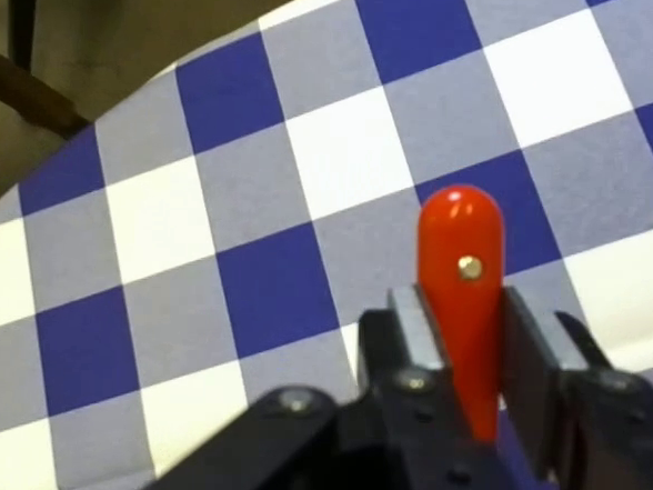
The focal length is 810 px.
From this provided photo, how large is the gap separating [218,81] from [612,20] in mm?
155

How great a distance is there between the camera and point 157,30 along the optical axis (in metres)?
1.27

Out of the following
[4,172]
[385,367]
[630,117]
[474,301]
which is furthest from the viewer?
[4,172]

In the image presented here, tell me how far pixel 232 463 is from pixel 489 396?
0.08 meters

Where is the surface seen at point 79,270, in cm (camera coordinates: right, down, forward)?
(-10.1, 1.0, 33.1)

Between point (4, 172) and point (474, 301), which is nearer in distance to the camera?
point (474, 301)

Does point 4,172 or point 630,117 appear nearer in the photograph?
point 630,117

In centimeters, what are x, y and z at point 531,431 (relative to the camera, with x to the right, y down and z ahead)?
(3.8, 3.4, 15.0)

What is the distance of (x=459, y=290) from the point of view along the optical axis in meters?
0.17

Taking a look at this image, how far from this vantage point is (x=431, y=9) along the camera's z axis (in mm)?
323

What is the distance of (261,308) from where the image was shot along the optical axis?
1.004 ft

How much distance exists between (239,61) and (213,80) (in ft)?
0.04

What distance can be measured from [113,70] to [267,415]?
1239 millimetres

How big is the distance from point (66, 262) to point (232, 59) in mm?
109

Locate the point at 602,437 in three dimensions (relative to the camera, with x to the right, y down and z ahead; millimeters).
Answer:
(39, 27, 115)

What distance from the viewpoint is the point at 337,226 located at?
0.31m

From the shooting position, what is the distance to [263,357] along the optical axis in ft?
0.99

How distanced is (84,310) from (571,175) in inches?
7.64

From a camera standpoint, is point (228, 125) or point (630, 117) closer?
point (630, 117)

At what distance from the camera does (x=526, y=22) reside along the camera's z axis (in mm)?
311

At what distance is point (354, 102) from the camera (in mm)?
320

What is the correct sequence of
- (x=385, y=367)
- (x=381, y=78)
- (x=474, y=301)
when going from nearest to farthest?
(x=385, y=367)
(x=474, y=301)
(x=381, y=78)

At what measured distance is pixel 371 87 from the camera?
0.32 metres
